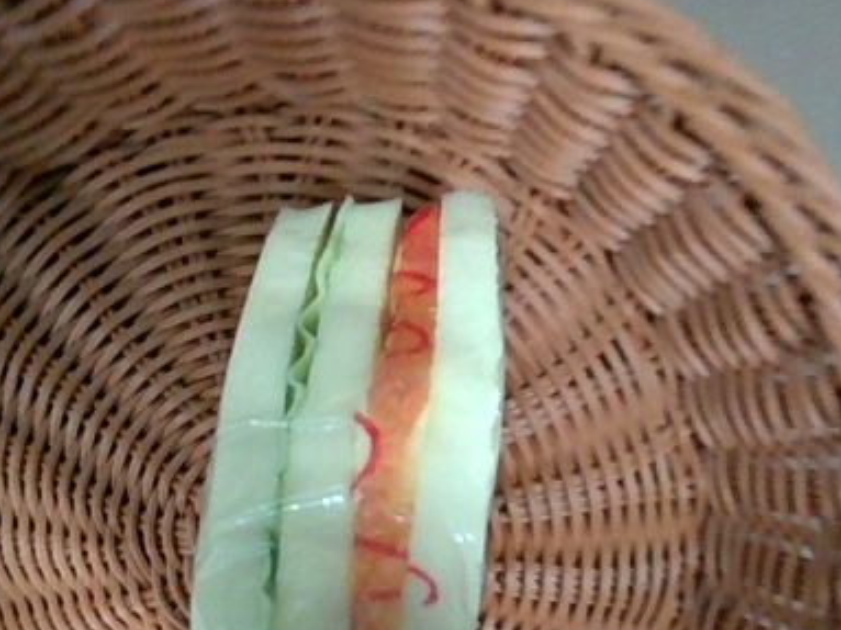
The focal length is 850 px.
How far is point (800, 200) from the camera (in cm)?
16.1
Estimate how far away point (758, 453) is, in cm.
19.8
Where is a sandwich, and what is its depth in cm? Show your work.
Position in the image: (345, 611)
Opposite edges: (197, 548), (483, 583)
Apparent size = sqrt((483 - 197)^2 + (583 - 548)^2) = 288 px
Real size ≈ 4.7 cm
Distance = focal length * real size / apparent size = 850 * 4.7 / 288 = 13.9 cm
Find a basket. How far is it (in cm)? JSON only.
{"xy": [723, 323], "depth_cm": 18.9}
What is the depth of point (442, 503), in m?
0.140
